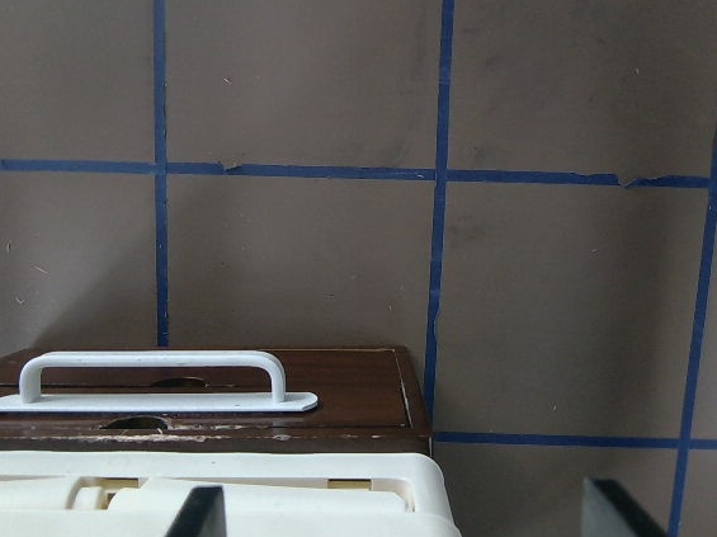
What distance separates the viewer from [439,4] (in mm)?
487

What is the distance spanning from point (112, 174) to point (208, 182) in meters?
0.08

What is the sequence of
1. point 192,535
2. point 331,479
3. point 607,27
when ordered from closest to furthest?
point 192,535
point 331,479
point 607,27

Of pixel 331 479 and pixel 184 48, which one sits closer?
pixel 331 479

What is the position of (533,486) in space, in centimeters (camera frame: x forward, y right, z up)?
(53.7, 16.1, -20.0)

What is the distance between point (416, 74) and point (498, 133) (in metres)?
0.08

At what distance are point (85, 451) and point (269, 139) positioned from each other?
0.29 meters

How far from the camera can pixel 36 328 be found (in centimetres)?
52.5

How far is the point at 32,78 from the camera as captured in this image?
1.633 feet

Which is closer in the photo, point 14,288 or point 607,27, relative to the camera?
point 607,27

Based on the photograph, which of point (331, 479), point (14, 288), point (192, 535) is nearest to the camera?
point (192, 535)

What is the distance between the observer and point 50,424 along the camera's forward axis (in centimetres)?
33.8

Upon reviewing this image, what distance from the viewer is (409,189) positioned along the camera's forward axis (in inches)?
19.92

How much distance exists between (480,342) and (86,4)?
1.438 feet

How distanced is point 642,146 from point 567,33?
4.46 inches

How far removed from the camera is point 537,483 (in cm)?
53.7

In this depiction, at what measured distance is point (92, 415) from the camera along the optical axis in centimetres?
35.2

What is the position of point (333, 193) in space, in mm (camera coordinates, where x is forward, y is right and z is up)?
(507, -22, 64)

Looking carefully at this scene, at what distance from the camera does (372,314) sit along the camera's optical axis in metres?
0.52

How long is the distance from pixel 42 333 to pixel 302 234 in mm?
251

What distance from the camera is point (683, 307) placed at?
1.693 feet

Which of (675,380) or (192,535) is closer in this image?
(192,535)

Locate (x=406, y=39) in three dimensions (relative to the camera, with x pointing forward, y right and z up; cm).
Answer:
(49.1, 4.0, 18.9)
